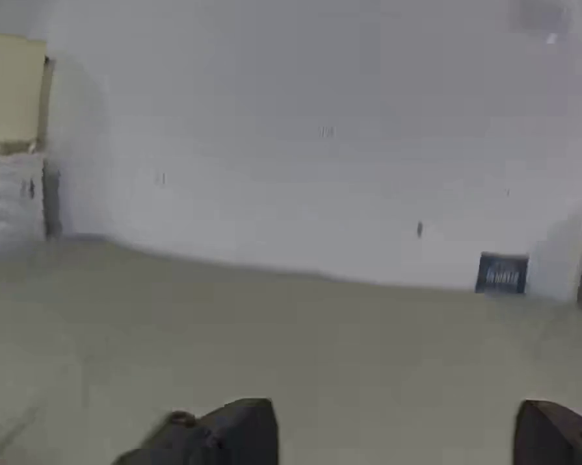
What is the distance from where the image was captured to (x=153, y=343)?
0.727 metres

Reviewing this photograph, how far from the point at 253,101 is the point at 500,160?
0.870m

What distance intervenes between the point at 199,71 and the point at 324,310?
0.969 m

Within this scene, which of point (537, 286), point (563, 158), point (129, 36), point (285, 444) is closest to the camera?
point (285, 444)

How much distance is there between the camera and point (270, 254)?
1329 millimetres

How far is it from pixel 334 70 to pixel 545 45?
28.99 inches

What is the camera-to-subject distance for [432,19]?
103.7 cm

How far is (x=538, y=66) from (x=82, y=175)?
6.116 ft

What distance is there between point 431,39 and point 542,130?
48.6 cm

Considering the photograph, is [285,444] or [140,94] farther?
[140,94]

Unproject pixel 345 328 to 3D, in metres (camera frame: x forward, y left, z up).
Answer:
(0.839, -0.122, -0.224)

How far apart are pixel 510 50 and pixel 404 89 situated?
395 millimetres

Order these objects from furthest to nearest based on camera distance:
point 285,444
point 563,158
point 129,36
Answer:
point 129,36
point 563,158
point 285,444

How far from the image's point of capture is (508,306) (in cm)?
95.6

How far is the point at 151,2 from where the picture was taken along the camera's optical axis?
1301 mm

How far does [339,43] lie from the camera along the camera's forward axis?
1139 mm

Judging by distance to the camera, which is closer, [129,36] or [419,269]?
[419,269]

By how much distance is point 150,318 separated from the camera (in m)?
0.836

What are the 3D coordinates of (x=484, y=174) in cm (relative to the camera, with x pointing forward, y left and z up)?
(108.3, -62.3, 19.9)

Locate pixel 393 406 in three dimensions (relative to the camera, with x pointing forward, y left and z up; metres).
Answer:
(0.545, -0.155, -0.288)

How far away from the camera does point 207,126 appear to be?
4.324ft

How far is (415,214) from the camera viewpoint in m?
1.170

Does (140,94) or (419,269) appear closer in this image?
(419,269)
